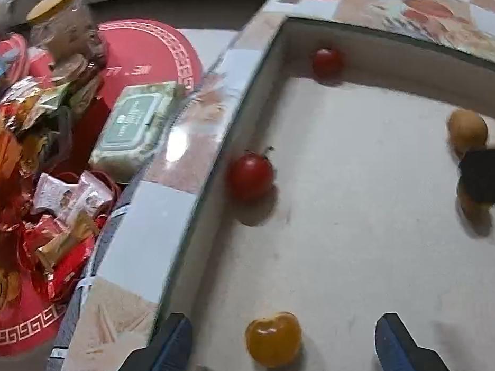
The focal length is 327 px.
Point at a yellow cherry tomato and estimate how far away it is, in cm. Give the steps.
Position in the image: (273, 338)
Edges: (247, 350), (302, 335)
Apparent size = √((302 - 247)² + (350 - 335)²) = 57 px
Real size ≈ 2.3 cm
Depth = focal length · real size / apparent size = 327 · 2.3 / 57 = 13.2 cm
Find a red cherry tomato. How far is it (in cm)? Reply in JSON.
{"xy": [250, 175], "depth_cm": 15.2}
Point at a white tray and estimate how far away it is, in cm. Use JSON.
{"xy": [386, 272], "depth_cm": 14.8}
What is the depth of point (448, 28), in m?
0.230
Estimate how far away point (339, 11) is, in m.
0.239
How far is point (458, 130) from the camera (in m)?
0.158
